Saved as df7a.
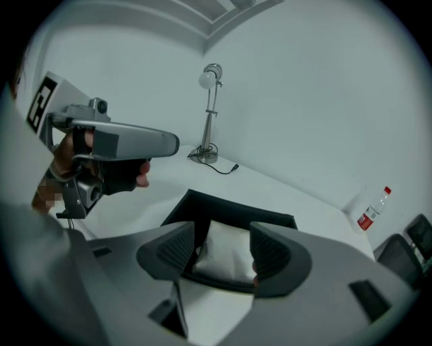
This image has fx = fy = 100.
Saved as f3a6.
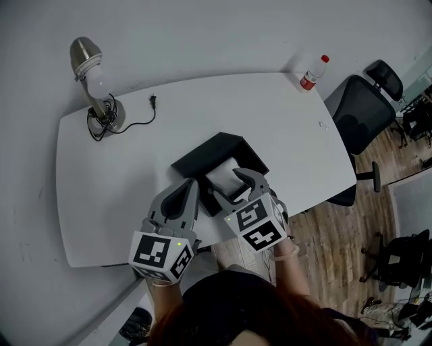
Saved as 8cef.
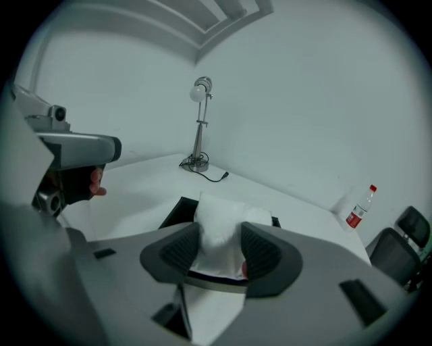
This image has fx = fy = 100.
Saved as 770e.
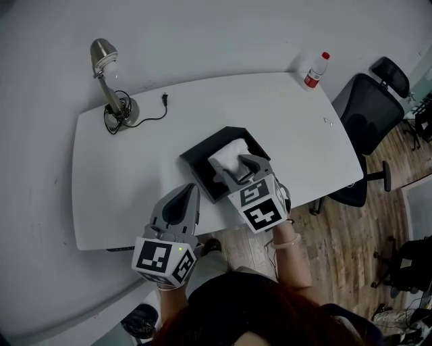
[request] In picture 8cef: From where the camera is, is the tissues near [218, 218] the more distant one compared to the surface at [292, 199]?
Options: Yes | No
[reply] No
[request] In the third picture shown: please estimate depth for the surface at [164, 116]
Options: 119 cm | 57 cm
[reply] 57 cm
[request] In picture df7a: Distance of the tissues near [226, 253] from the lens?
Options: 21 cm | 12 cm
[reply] 12 cm
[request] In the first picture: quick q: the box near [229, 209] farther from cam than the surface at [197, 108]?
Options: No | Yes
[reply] No
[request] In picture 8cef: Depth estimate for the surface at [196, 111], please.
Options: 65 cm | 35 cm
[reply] 65 cm
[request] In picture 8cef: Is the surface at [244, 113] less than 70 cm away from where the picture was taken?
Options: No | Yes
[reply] Yes
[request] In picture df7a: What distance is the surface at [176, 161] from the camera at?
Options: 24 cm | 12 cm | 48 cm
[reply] 48 cm
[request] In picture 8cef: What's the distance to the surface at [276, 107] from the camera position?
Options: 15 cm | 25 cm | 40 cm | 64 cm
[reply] 40 cm
